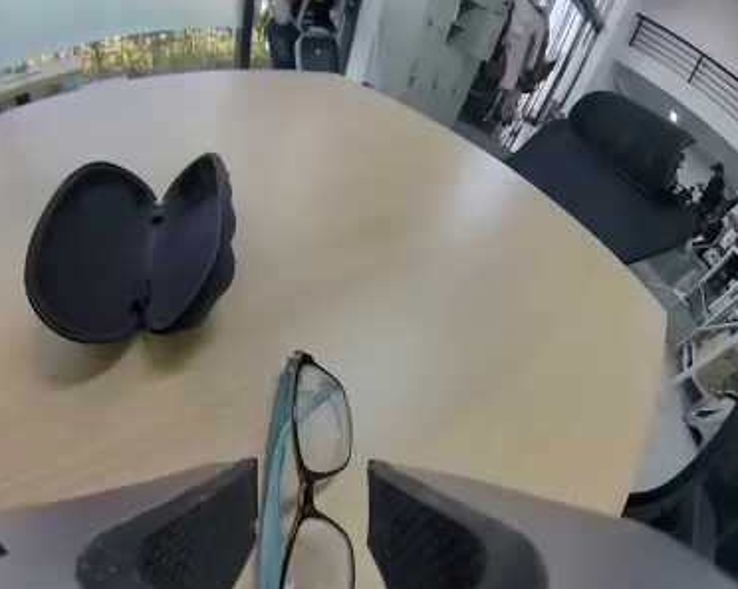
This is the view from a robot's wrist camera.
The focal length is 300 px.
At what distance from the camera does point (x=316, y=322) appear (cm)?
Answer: 19.4 cm.
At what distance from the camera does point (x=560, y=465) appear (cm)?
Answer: 18.1 cm.
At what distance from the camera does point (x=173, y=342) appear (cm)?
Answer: 15.2 cm.
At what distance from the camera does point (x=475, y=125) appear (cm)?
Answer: 293.5 cm.
